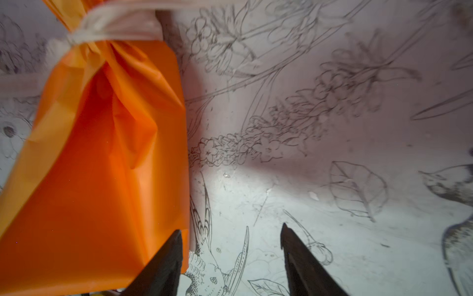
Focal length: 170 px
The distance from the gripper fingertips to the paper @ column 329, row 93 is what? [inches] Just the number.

4.2

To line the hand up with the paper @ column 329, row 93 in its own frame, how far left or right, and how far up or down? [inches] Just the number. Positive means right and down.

2.6, -2.6

